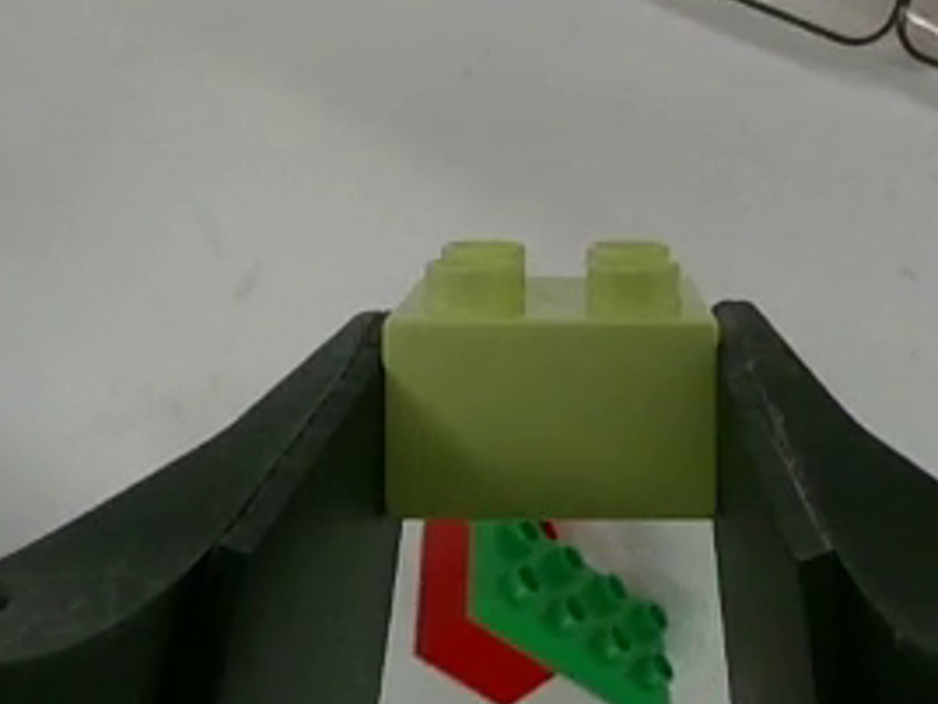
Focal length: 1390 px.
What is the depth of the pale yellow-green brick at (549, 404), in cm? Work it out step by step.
Real span: about 2.5 cm
Edge pixels: (549, 278), (549, 520)
Span in the image = 520 - 278 = 242 px
Distance = focal length * real span / span in the image = 1390 * 2.5 / 242 = 14.4 cm
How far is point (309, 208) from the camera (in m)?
0.438
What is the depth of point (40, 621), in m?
0.070
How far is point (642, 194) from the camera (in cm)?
38.6
